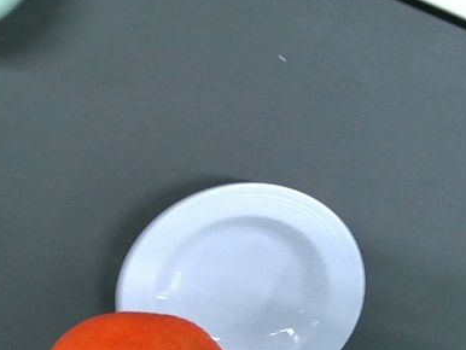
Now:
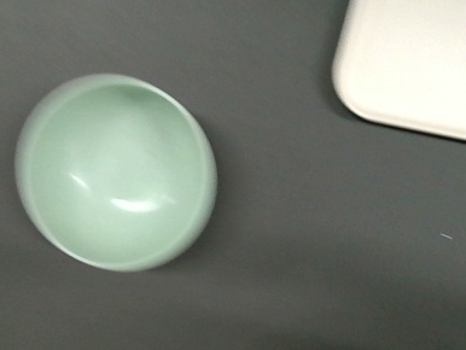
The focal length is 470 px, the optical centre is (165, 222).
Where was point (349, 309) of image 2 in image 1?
[185, 125]
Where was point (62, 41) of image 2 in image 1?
out of view
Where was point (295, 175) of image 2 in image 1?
out of view
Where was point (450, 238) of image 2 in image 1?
[284, 59]
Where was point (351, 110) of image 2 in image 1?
out of view
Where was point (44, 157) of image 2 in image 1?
out of view
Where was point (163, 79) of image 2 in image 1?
out of view
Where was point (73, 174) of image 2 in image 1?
out of view
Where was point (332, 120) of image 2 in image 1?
out of view
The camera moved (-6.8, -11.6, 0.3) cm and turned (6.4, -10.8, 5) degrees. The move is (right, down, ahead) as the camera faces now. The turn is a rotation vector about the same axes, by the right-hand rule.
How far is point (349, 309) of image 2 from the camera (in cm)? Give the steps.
Same point in image 1: (185, 125)
Lens distortion: small
Without the rotation = (185, 125) rotated by (-6.4, 10.8, -5) degrees = (268, 172)
Shift in y = 172 - 309 = -137 px
Pixels from centre = 172 - 222 = -50 px
Depth = (focal length × move down - pixels from centre × move ahead) / shift = (470 × (-11.6) - (-50) × 0.3) / (-137) = (-5452 - (-15)) / (-137) = -5437 / (-137) = 39.7 cm
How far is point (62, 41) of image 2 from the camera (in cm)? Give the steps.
Same point in image 1: out of view, so can't triangulate
Estimated depth ≈ 36.2 cm
